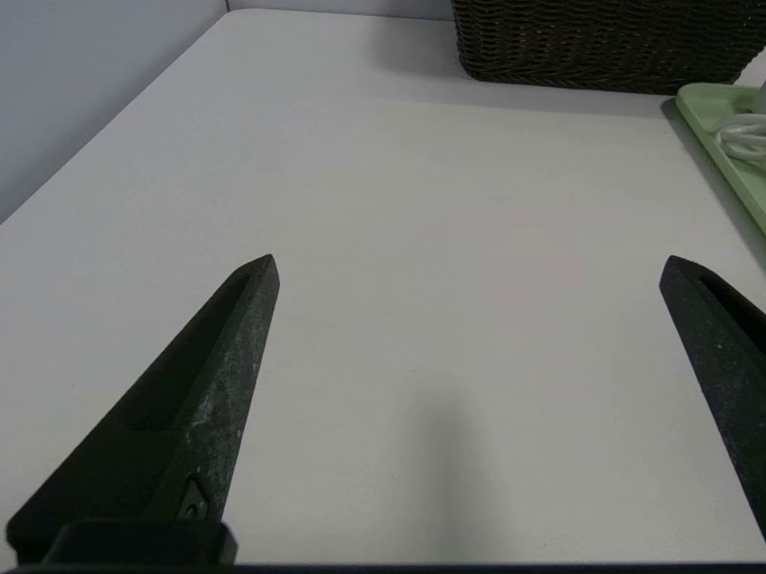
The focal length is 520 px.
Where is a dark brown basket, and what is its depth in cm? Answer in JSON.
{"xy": [649, 46], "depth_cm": 40.1}
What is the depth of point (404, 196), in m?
0.312
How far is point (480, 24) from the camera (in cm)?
39.7
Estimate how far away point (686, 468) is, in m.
0.196
